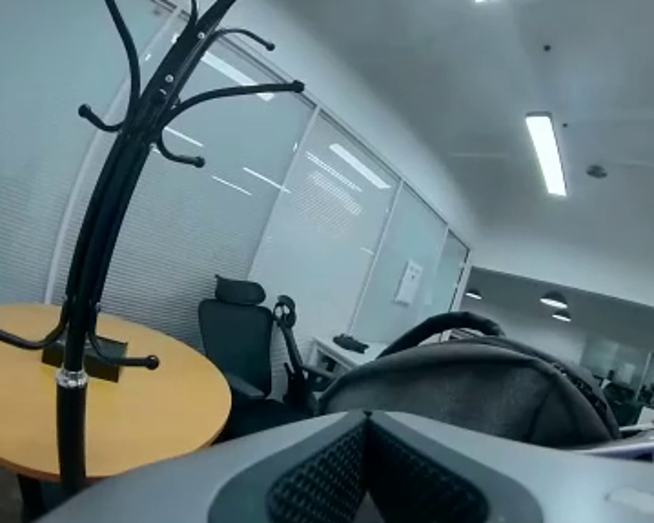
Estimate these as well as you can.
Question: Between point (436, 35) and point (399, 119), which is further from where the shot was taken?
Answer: Point (399, 119), it's more distant.

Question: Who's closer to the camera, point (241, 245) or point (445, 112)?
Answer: Should be point (241, 245).

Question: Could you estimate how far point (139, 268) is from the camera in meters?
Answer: Around 1.35m.

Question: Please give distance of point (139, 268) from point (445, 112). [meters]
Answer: It's about 3.09m.

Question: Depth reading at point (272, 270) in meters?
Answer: Point (272, 270) sits about 1.84m away.

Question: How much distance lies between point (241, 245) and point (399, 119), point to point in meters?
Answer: 1.84m or so.

